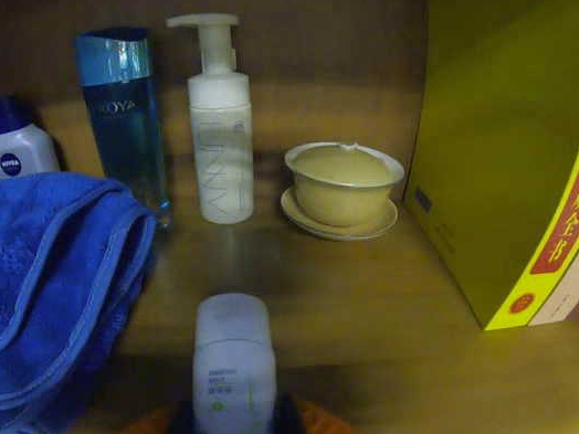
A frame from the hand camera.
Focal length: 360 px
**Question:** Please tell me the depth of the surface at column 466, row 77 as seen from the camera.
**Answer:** 20.6cm

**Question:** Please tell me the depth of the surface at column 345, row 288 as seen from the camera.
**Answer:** 23.3cm

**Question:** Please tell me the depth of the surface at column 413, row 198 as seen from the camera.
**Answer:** 31.0cm

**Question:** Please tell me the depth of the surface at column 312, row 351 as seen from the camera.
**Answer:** 18.6cm

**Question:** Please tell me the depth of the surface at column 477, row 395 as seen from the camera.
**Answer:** 16.0cm

